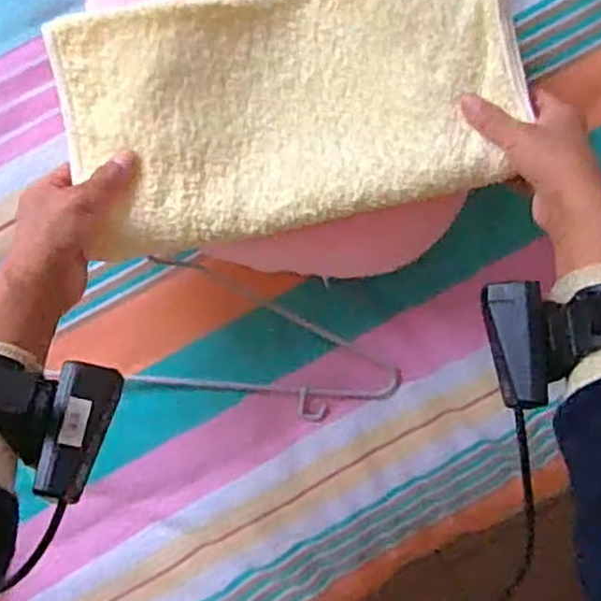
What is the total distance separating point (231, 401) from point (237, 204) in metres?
0.200

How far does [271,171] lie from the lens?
1.592 feet

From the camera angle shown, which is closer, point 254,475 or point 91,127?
point 91,127

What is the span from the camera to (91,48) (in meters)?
0.458

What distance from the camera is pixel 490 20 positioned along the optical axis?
1.520 feet

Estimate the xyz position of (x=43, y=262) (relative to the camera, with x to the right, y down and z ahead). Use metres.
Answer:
(-0.150, -0.024, 0.413)

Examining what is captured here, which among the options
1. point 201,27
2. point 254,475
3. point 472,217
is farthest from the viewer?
point 254,475

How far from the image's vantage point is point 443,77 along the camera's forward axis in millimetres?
476

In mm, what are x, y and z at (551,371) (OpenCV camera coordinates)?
(140, 38, 400)

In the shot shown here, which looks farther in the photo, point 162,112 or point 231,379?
point 231,379

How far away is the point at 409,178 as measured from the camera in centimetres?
47.6

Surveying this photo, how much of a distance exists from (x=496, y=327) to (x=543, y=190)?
9.5cm

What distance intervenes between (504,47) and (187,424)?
0.391 meters

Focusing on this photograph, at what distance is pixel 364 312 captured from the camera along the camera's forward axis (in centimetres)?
59.7

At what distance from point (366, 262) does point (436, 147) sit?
4.79 inches

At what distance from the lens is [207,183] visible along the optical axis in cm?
47.9

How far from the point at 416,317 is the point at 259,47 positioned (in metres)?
0.259

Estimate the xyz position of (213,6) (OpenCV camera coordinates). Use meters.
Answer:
(-0.059, -0.201, 0.458)

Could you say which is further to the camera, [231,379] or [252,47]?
[231,379]

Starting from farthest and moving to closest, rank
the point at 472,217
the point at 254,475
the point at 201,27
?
1. the point at 254,475
2. the point at 472,217
3. the point at 201,27

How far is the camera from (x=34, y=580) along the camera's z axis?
2.022 ft

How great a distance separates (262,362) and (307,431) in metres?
0.077

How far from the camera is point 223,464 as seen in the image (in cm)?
63.0
